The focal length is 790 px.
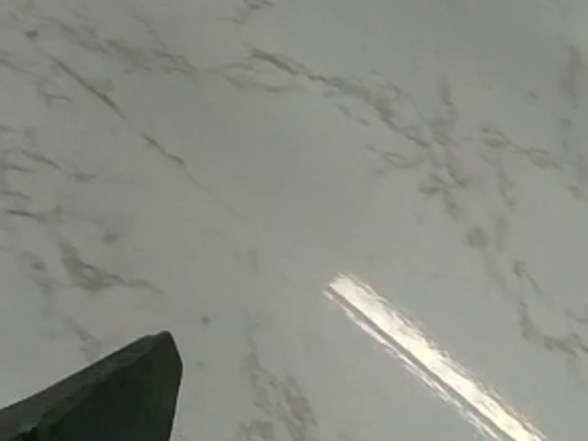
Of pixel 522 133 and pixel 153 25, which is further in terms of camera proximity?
pixel 522 133

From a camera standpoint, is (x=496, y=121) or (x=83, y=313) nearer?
(x=83, y=313)

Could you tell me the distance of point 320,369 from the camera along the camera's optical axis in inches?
16.52

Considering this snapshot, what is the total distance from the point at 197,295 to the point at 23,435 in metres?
0.32

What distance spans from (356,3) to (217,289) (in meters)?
0.18

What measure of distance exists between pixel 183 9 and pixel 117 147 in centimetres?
8.3

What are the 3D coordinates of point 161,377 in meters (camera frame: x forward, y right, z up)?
(0.142, -0.023, -0.028)

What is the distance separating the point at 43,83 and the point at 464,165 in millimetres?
228

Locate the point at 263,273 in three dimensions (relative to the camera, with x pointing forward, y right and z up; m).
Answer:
(0.420, -0.015, -0.028)

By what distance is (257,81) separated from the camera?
1.425 ft

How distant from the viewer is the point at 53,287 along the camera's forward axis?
15.79 inches

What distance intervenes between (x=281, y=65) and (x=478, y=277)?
16.2cm

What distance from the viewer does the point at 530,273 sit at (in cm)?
45.1

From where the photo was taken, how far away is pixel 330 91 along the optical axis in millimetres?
442

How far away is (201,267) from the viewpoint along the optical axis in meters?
0.41

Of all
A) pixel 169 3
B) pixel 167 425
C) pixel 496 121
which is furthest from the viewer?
pixel 496 121

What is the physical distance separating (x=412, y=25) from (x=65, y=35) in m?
0.19

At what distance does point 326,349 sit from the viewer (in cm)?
42.2

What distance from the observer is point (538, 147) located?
1.517 ft

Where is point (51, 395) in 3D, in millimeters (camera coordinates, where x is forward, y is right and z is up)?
(113, -33, -24)

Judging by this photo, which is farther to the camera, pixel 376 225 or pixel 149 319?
pixel 376 225

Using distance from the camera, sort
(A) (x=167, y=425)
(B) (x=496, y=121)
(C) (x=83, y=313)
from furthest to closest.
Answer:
1. (B) (x=496, y=121)
2. (C) (x=83, y=313)
3. (A) (x=167, y=425)

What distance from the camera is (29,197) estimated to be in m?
0.40
